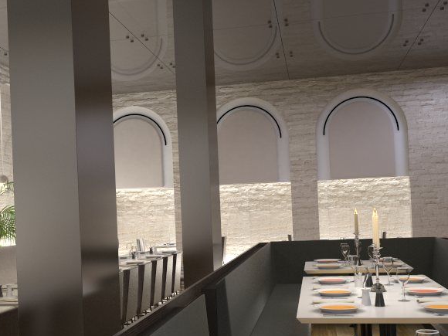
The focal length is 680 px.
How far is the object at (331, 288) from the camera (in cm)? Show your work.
Edge pixels: (311, 288), (348, 288)
Real size ≈ 30.0 cm
Apparent size = 348 - 311 = 37 px
Depth = focal length · real size / apparent size = 680 · 30.0 / 37 = 551.4 cm
